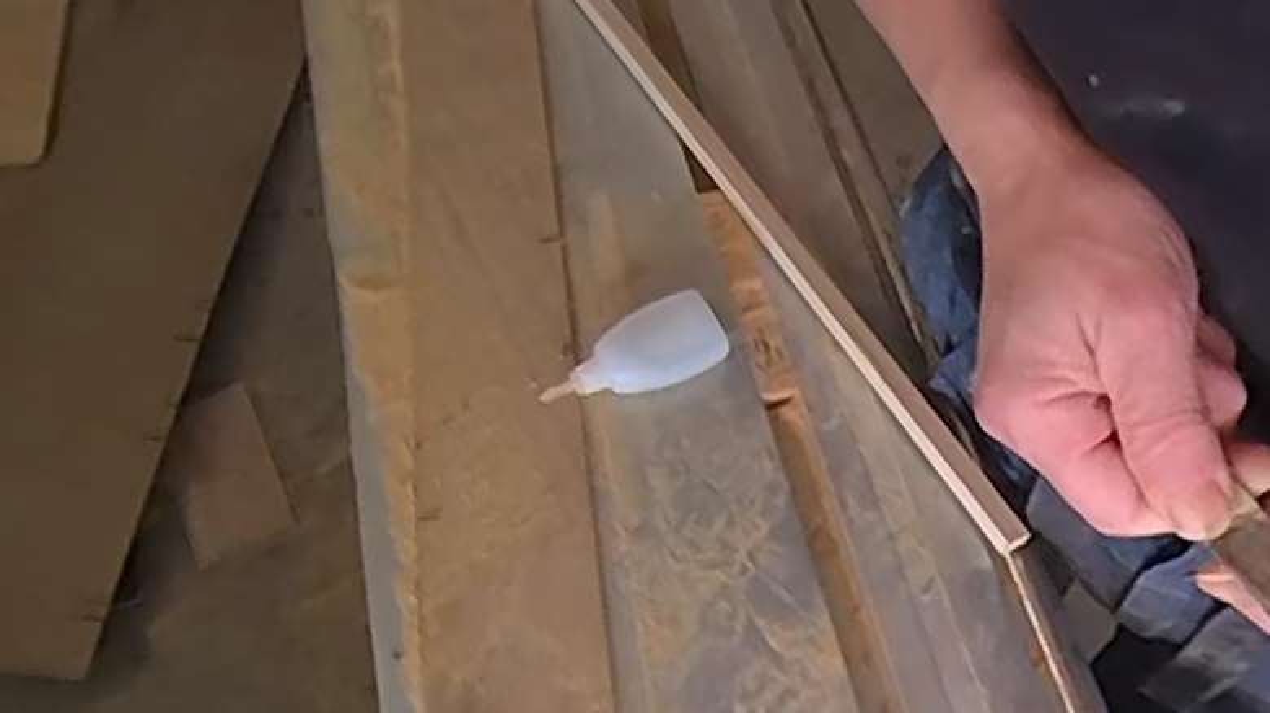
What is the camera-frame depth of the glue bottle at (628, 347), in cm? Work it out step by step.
Opposite edges: (538, 400), (714, 312)
Actual size parallel to the image plane ≈ 10.2 cm
Size in the image = sqrt((714 - 538)^2 + (400 - 312)^2) = 197 px
Focal length ≈ 1060 px
Depth = focal length * actual size / size in the image = 1060 * 10.2 / 197 = 54.9 cm
